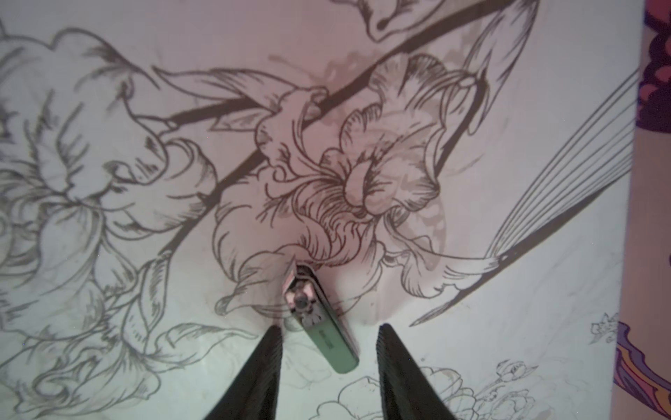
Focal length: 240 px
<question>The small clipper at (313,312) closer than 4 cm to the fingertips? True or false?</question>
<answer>true</answer>
